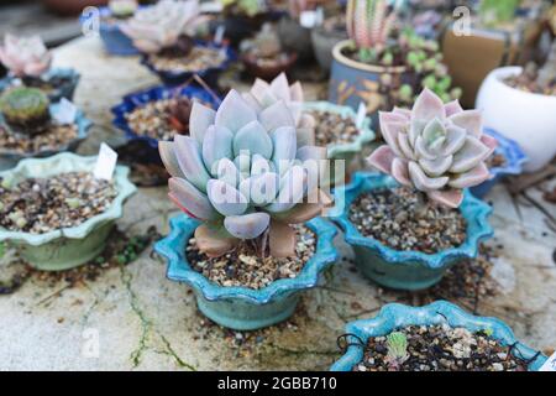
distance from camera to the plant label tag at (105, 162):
56.8 cm
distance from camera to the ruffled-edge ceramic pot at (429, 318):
46.1 cm
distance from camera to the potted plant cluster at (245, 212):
45.3 cm
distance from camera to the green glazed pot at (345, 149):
61.8 cm
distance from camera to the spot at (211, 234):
45.9 cm
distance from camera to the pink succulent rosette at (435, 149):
49.3 cm
